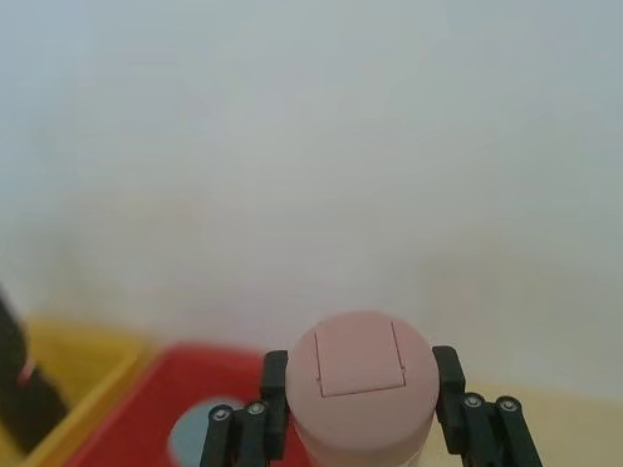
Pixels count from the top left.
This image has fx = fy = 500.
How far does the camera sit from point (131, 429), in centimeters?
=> Estimated at 38.8 centimeters.
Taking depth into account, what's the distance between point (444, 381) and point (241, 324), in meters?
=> 0.268 meters
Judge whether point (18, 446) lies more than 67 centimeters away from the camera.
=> No.
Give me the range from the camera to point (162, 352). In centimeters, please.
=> 41.4 centimeters.
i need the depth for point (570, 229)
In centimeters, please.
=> That's 26.5 centimeters.
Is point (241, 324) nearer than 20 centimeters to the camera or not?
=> No.
